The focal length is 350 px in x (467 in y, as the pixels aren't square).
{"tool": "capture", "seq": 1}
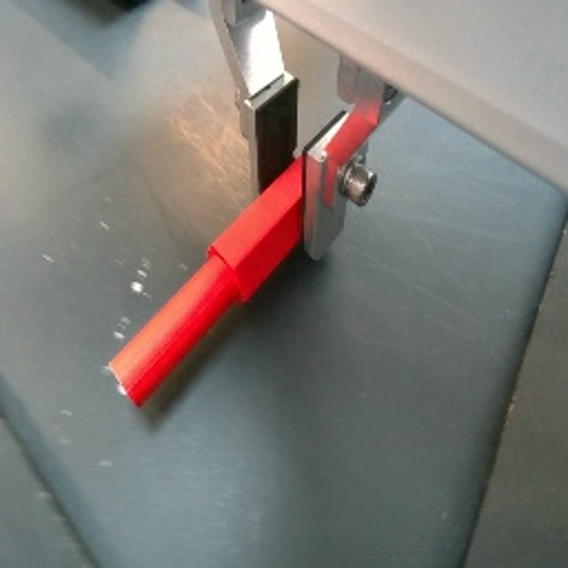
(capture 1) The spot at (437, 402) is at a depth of 0.127 metres.
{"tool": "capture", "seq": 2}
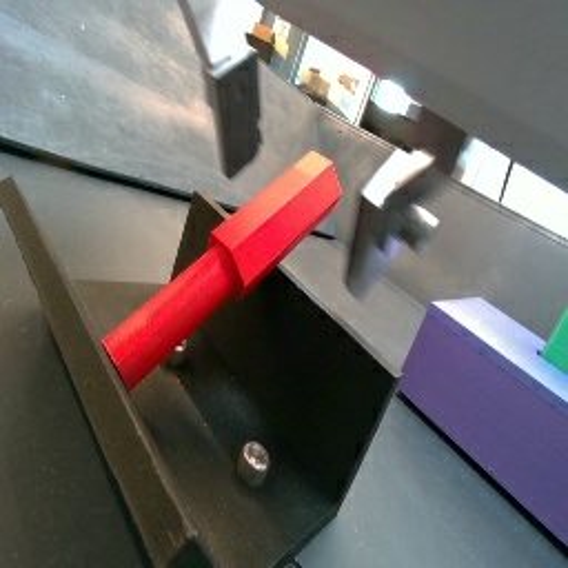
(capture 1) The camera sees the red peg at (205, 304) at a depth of 0.126 metres.
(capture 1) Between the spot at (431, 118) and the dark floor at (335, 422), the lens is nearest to the dark floor at (335, 422).
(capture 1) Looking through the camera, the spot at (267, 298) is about 0.145 metres away.
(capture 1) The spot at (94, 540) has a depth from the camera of 0.109 metres.
